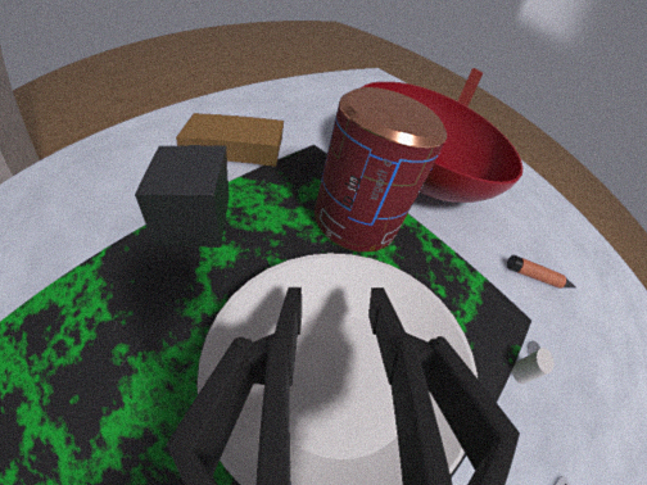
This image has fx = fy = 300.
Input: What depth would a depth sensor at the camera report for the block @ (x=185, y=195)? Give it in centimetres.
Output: around 17.1 centimeters
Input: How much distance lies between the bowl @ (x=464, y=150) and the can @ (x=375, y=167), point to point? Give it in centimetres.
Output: around 24.9 centimeters
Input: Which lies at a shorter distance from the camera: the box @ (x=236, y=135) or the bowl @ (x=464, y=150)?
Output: the box
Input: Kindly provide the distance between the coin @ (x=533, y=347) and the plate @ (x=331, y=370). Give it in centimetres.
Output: around 18.6 centimeters
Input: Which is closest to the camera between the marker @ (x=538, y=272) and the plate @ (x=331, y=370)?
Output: the plate
